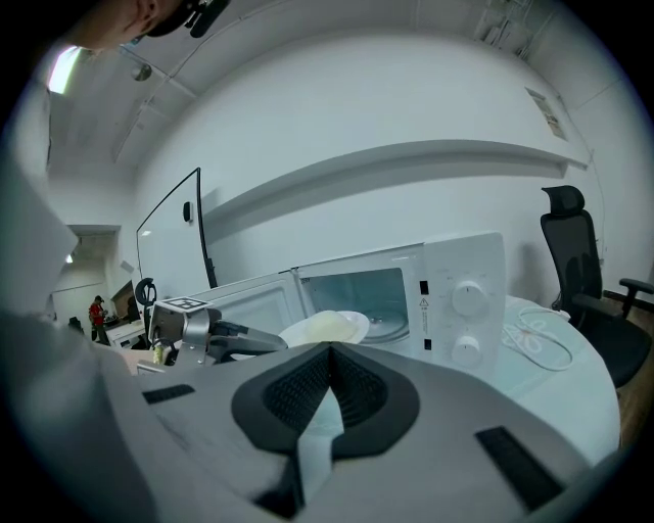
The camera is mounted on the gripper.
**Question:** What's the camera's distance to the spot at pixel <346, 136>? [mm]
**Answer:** Roughly 628 millimetres.

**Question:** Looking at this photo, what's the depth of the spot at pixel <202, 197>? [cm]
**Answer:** Roughly 86.1 centimetres.

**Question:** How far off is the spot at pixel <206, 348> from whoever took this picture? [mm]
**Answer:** Roughly 130 millimetres.

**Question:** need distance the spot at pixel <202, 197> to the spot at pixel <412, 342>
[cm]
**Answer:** Roughly 134.8 centimetres.

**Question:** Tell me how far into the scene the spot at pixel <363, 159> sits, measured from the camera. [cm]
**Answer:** Roughly 70.2 centimetres.

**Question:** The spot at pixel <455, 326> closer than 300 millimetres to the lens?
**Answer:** Yes.

